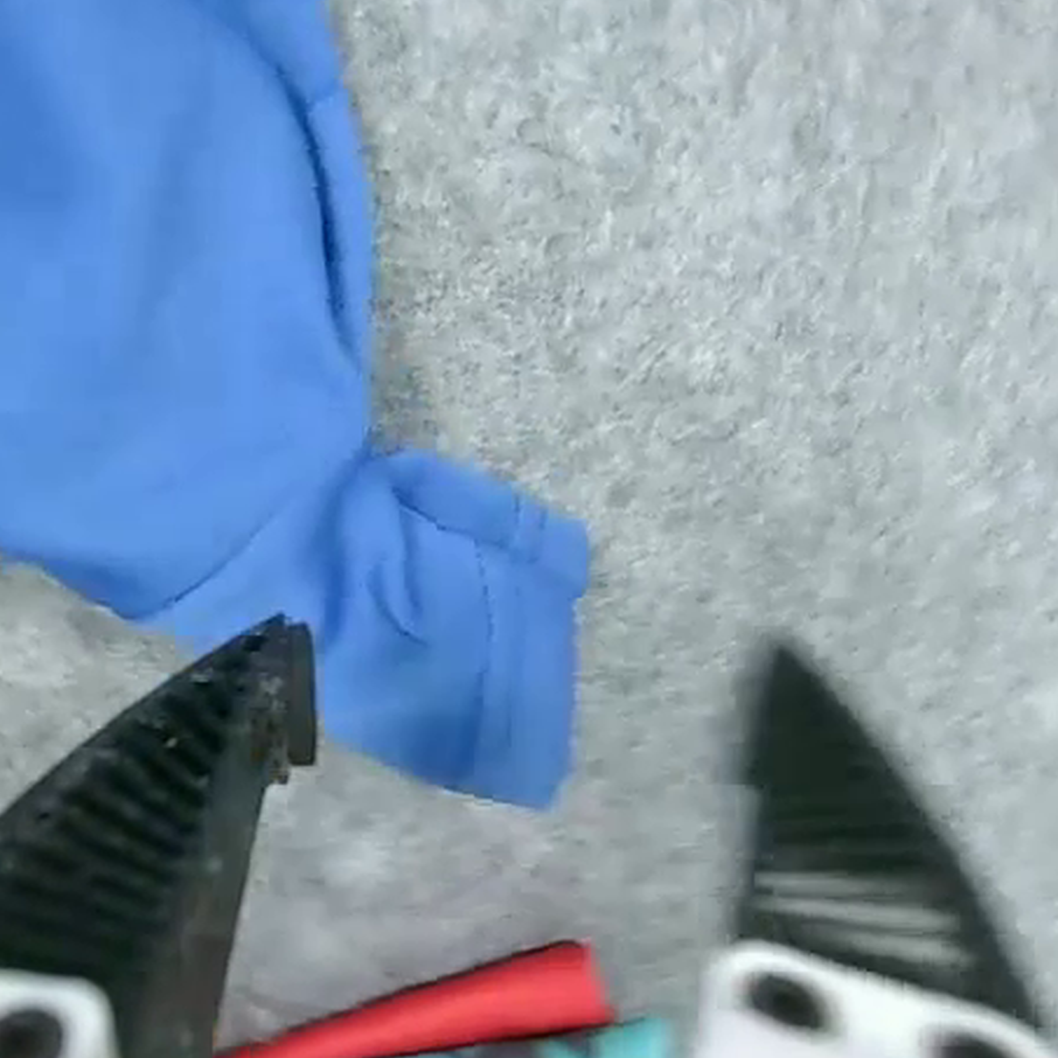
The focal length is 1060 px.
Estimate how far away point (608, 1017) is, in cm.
25.1
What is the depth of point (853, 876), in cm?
8.9
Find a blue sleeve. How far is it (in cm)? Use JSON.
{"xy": [43, 237], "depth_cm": 16.4}
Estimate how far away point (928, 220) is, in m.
0.217
